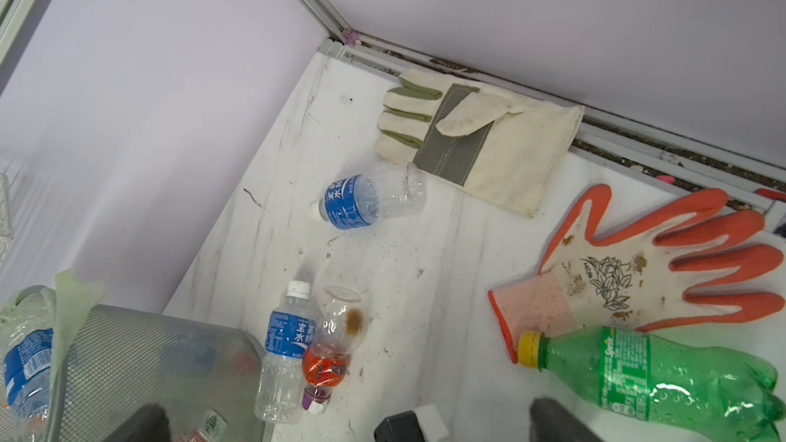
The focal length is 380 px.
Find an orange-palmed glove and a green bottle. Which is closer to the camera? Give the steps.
Orange-palmed glove: pixel (627, 280), depth ≈ 33.4 cm
Green bottle: pixel (645, 376), depth ≈ 28.2 cm
Depths: 28.2 < 33.4
Answer: green bottle
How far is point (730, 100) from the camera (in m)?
0.314
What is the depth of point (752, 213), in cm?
30.2
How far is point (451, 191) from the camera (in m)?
0.476
